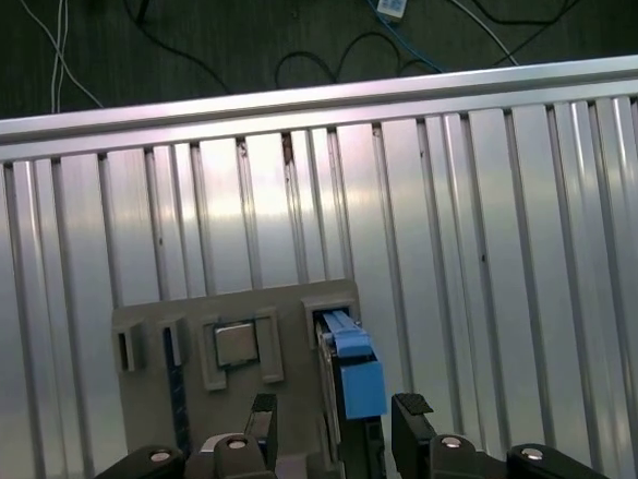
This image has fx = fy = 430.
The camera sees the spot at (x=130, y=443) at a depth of 0.35 metres.
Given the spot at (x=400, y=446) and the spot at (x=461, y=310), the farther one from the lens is the spot at (x=461, y=310).
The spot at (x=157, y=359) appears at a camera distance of 0.36 metres.
